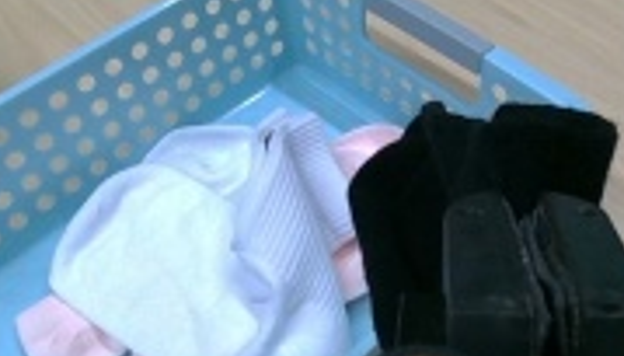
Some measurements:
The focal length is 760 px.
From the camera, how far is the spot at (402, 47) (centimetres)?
About 47.3 cm
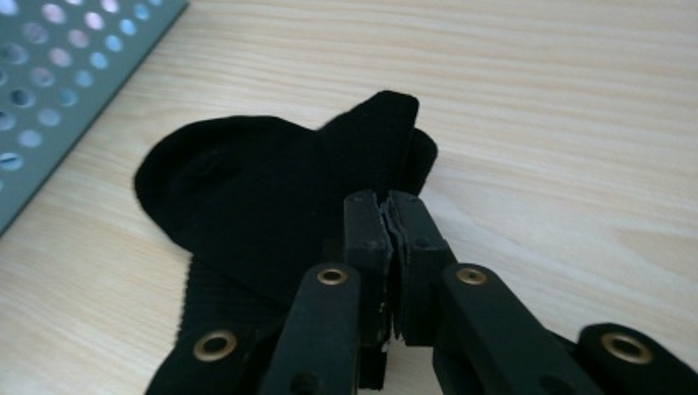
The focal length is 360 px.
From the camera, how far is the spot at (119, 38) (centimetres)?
About 22.1 cm
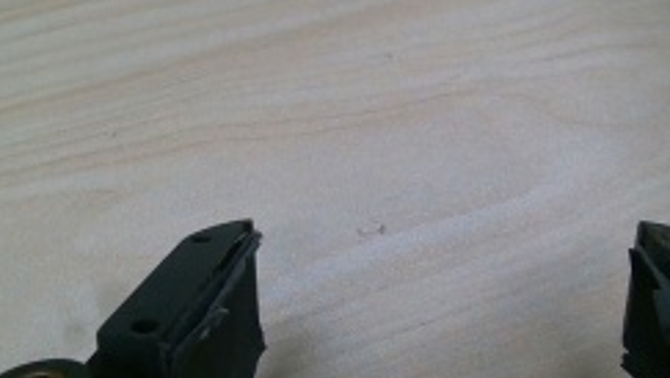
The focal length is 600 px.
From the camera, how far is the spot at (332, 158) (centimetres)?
About 13.9 cm
